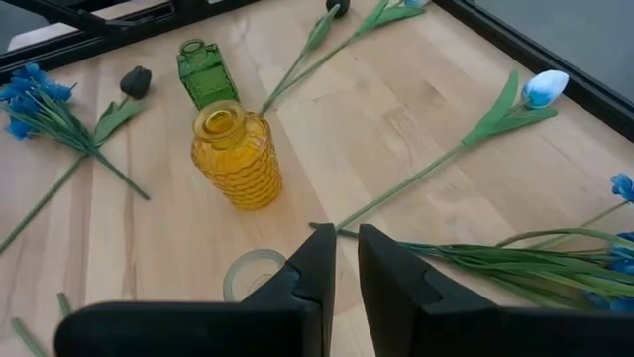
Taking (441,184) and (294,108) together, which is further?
(294,108)

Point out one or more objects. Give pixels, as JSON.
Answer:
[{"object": "clear vase", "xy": [253, 273]}]

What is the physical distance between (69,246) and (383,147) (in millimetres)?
345

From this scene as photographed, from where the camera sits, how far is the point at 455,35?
0.444 m

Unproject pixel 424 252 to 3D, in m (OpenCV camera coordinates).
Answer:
(0.090, 0.061, 0.272)

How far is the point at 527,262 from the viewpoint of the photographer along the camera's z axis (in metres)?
0.235

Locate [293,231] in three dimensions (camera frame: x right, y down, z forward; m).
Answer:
(-0.024, 0.049, 0.304)

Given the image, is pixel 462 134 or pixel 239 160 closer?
pixel 239 160

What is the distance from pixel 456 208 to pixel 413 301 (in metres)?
0.257

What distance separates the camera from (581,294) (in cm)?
23.6

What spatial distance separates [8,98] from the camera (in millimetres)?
426

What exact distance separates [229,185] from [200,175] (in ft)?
0.332

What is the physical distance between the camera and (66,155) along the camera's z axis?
41.1cm

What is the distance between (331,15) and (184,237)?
0.383 metres

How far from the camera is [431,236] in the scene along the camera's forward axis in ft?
0.924

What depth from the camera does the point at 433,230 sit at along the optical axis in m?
0.284

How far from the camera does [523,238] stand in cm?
26.8

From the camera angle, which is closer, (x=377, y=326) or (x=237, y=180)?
(x=377, y=326)
